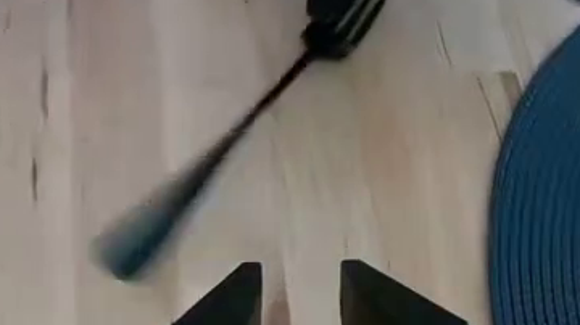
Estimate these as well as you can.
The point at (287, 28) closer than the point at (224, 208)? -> No
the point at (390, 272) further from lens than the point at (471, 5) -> No
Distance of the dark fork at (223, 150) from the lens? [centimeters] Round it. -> 23
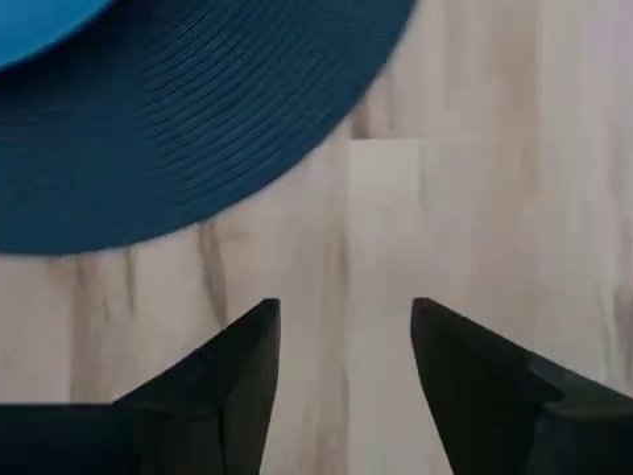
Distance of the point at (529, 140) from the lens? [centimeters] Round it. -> 20
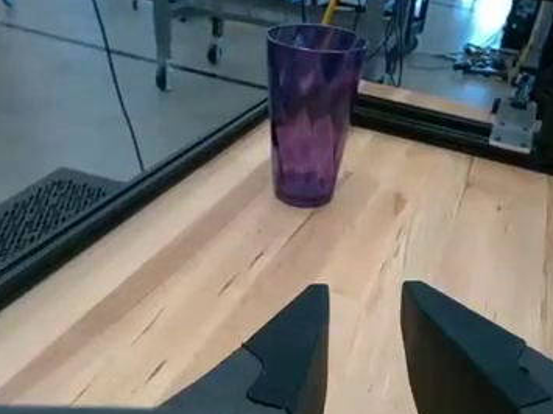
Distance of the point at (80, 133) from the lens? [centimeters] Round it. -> 243
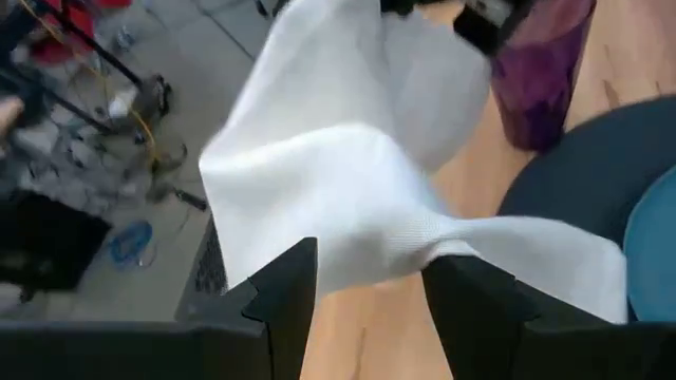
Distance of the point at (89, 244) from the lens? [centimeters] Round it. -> 212
